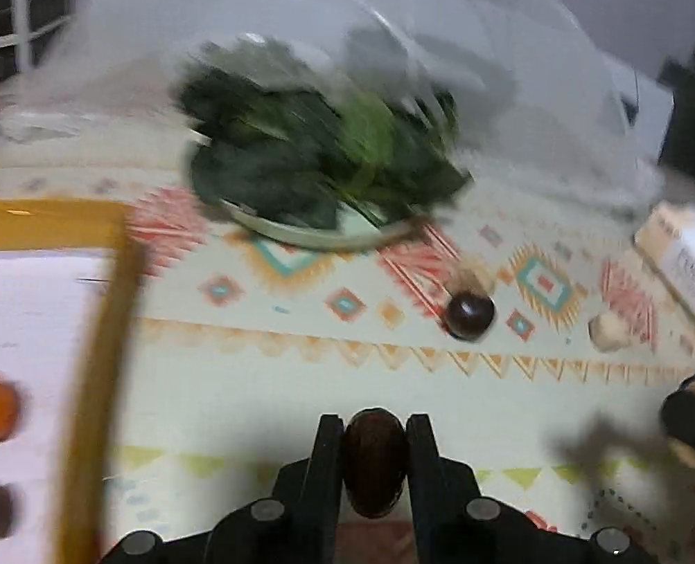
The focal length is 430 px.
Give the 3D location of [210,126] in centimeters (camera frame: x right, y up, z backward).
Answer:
(-9.6, 11.0, -27.6)

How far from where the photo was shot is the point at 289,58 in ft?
1.493

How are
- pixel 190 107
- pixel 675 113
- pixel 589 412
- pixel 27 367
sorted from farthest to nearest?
1. pixel 675 113
2. pixel 190 107
3. pixel 589 412
4. pixel 27 367

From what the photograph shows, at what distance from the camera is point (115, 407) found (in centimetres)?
17.4

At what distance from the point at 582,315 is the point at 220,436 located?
25.6 centimetres

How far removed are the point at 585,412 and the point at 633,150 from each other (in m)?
0.313

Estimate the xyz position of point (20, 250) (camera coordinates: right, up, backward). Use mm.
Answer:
(-210, 25, -213)

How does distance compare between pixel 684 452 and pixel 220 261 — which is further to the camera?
pixel 220 261

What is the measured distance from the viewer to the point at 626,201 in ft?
1.228

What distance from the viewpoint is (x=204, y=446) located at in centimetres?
17.2

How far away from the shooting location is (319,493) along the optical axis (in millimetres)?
83

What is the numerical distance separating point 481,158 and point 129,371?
0.345m

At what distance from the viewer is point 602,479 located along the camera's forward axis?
7.41 inches

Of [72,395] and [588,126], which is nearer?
[72,395]

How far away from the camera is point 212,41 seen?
16.24 inches

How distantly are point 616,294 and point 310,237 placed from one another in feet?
0.833

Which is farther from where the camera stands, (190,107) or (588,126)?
(588,126)

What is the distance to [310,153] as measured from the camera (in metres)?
0.244

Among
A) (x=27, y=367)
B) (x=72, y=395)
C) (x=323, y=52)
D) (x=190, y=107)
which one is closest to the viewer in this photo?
(x=72, y=395)

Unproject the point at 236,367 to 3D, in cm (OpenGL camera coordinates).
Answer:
(-5.5, -4.1, -20.4)

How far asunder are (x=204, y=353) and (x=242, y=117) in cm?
16.0

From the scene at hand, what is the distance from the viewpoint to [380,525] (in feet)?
0.528

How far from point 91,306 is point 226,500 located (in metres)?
0.130
